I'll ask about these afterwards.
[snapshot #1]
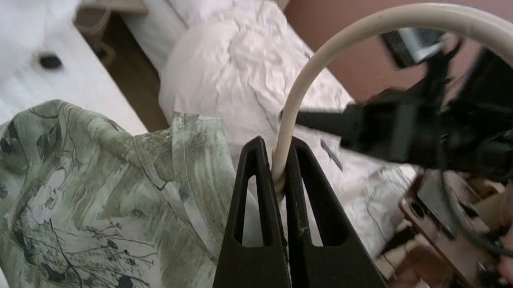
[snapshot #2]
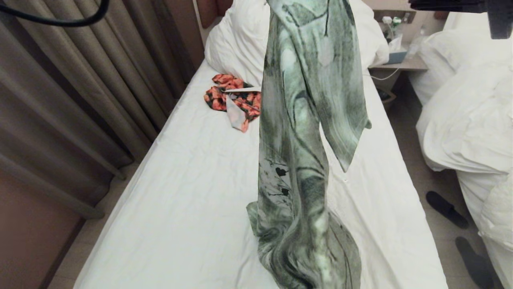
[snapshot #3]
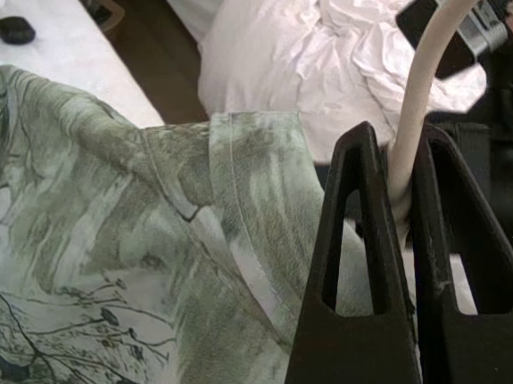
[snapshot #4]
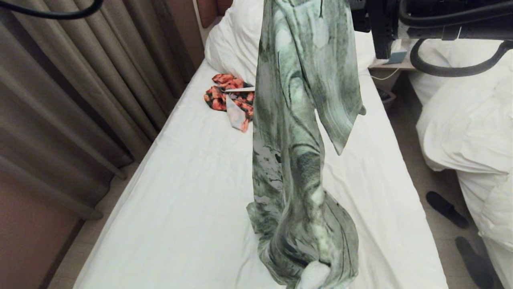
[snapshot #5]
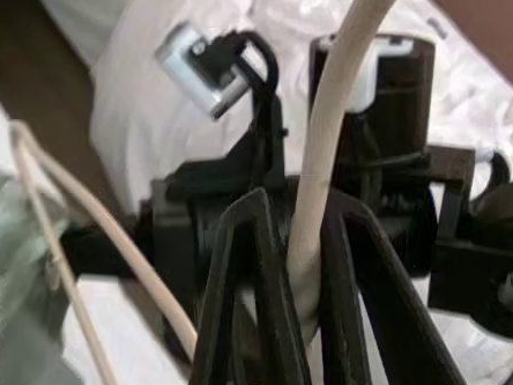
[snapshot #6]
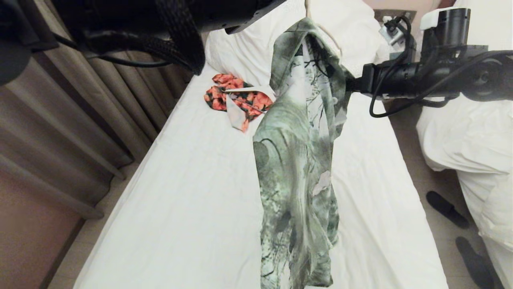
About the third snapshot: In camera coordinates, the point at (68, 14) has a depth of 1.2 metres.
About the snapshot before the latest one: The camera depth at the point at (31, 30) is 1.9 metres.
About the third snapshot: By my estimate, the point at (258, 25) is 1.4 metres from the camera.
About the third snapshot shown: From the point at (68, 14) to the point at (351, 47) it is 0.6 metres.
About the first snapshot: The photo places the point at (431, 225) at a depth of 1.3 metres.
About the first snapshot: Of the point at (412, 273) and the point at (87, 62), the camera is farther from the point at (412, 273).
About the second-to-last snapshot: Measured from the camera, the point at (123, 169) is 1.4 metres away.
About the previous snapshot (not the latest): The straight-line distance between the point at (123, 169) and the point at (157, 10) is 0.3 metres.
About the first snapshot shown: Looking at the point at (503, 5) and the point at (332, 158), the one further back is the point at (503, 5).
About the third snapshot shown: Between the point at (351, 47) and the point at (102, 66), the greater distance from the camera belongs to the point at (351, 47).
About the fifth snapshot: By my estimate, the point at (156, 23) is 1.4 metres from the camera.
